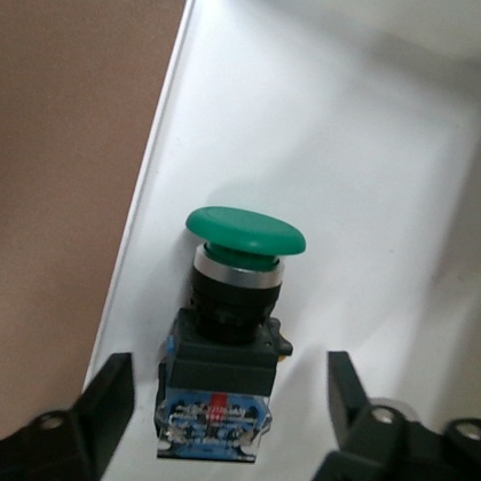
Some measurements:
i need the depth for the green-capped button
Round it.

Around 0.13 m

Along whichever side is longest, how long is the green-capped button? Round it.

Around 0.04 m

